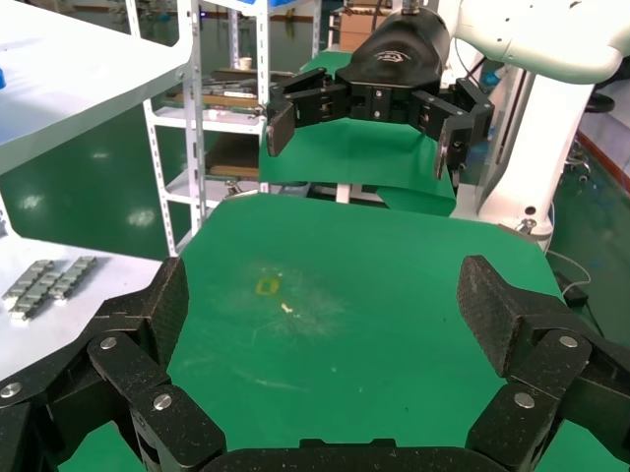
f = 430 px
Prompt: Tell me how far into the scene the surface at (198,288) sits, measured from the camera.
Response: Approximately 63.4 cm.

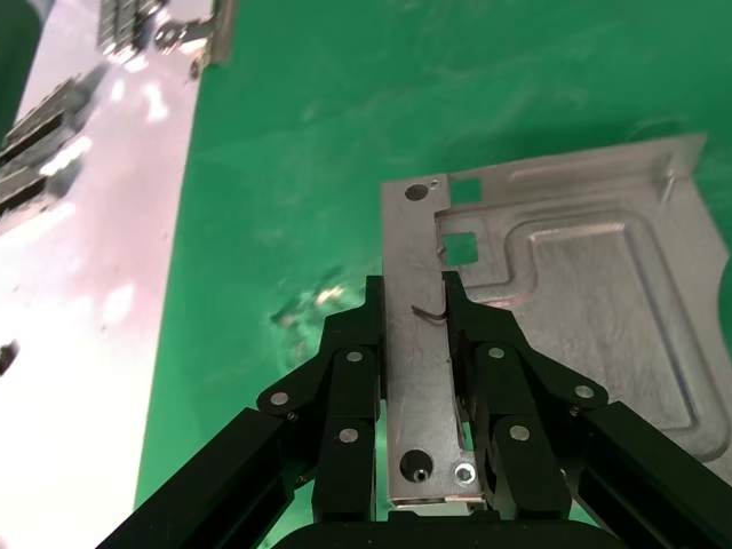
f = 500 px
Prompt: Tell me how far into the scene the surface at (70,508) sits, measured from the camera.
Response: Approximately 45.1 cm.

